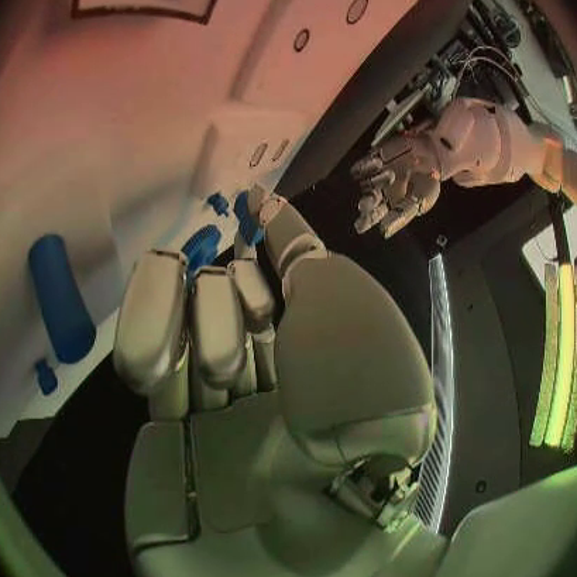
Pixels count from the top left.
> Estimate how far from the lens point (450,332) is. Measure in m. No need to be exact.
1.52 metres
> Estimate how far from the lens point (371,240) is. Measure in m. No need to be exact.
1.40 metres
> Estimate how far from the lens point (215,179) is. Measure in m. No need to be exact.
0.12 metres
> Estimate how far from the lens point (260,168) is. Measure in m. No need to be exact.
0.17 metres
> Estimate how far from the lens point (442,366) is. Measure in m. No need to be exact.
1.34 metres
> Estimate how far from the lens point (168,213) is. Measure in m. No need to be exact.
0.12 metres
